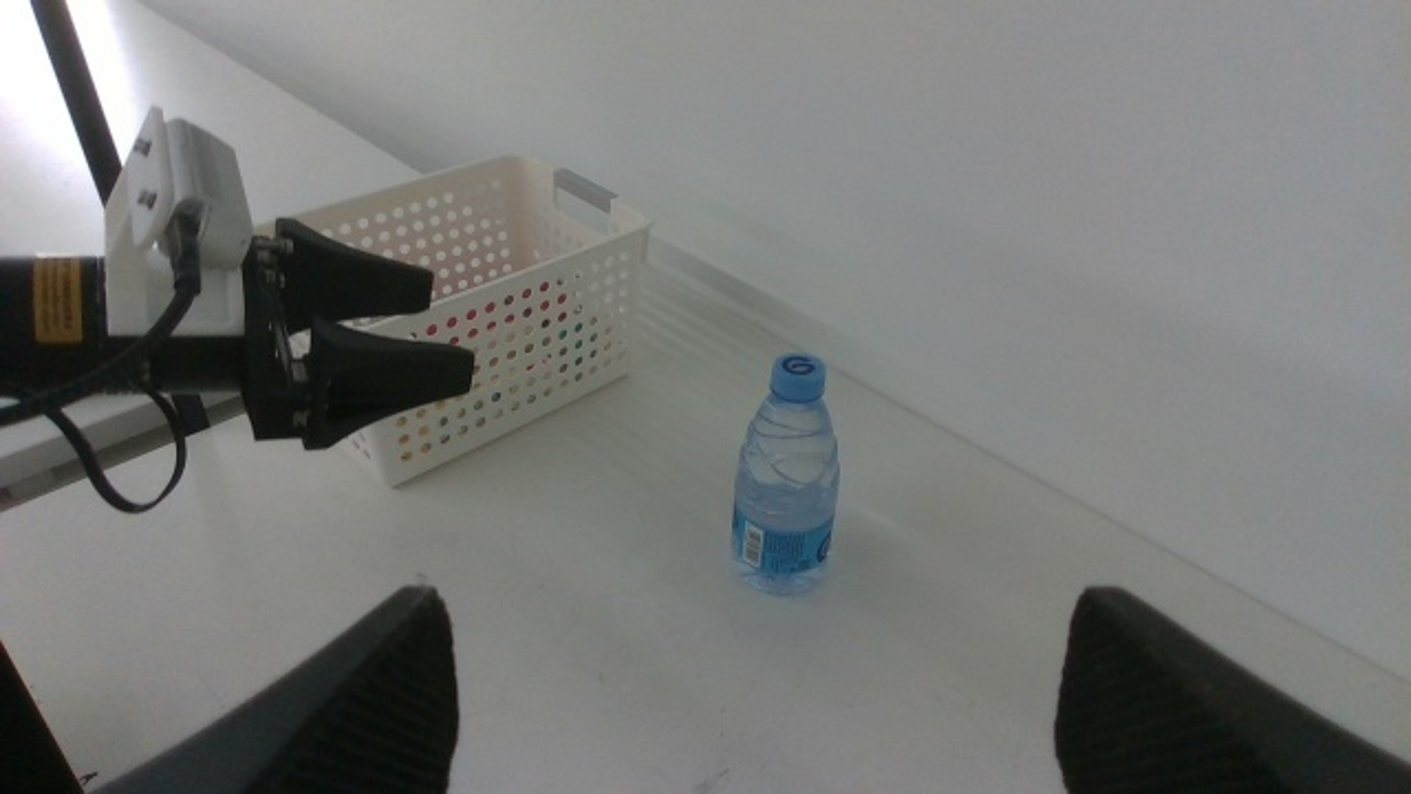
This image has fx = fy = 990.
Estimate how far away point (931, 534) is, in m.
0.69
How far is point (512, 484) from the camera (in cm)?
71.7
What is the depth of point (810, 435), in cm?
57.3
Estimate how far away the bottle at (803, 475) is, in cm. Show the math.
Actual span ≈ 5.9 cm
Endpoints: (739, 467), (838, 480)
Span in the image = √((838 − 739)² + (480 − 467)²) = 100 px
Depth = focal length × actual span / span in the image = 990 × 5.9 / 100 = 58.4 cm
